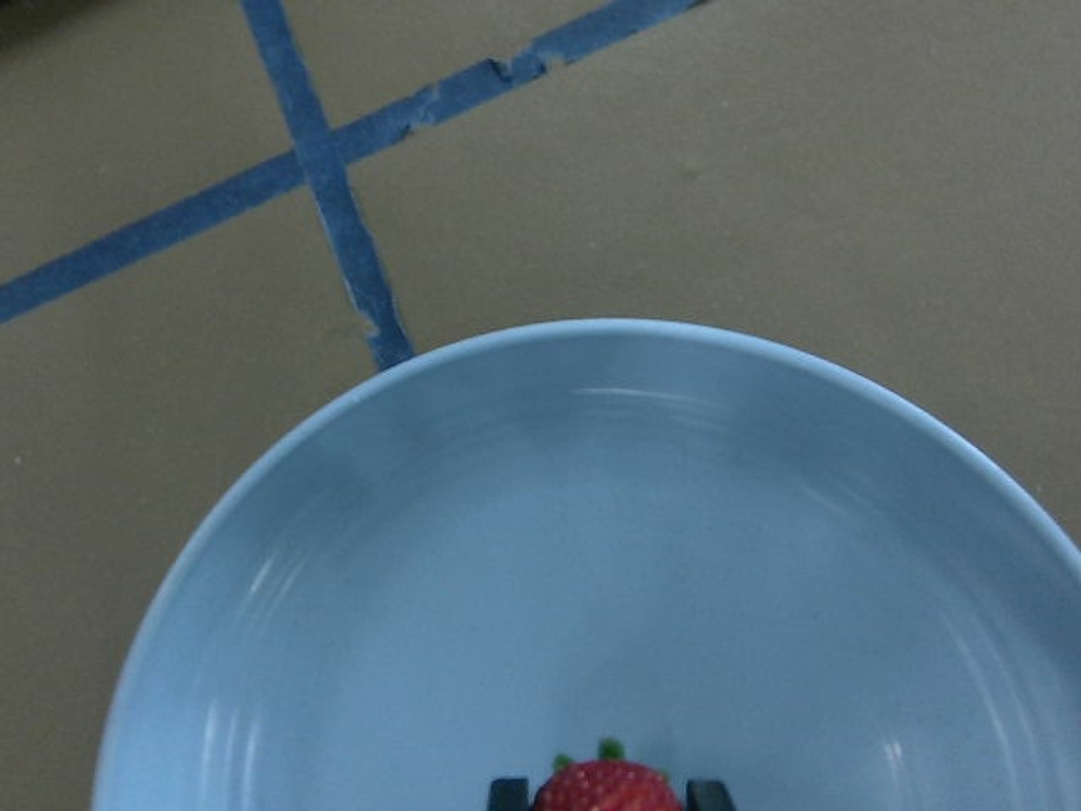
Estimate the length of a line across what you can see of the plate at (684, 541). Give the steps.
Physical span ≈ 8.8 cm
Edges: (587, 321), (587, 751)
Span in the image = 751 - 321 = 430 px
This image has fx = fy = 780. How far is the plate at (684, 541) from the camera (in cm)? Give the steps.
Depth = focal length · physical span / span in the image = 780 · 8.8 / 430 = 16.0 cm
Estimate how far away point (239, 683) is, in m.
0.16
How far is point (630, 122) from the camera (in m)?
0.18
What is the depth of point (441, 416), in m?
0.16
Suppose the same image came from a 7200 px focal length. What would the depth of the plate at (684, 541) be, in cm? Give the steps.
Depth = focal length · physical span / span in the image = 7200 · 8.8 / 430 = 147.3 cm
